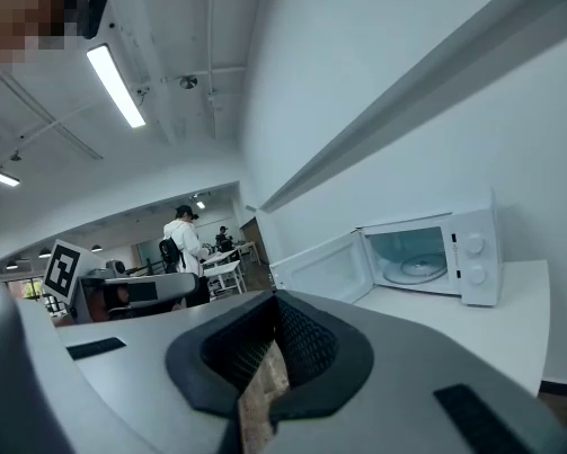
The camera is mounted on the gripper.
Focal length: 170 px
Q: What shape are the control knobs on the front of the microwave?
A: The control knobs are round.
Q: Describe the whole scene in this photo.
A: A grey and black gripper fills the foreground of a bright room with white walls and ceiling lights. A white microwave stands on a white surface to the right. In the background, a person in a white top and dark cap stands near some tables.
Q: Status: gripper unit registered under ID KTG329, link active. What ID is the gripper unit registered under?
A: The gripper unit is registered under ID KTG329.
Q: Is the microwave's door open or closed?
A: Open.
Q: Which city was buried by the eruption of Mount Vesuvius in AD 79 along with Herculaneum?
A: Pompeii was buried by the eruption along with Herculaneum.
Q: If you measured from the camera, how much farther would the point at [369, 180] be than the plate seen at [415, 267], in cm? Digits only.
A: 37.7
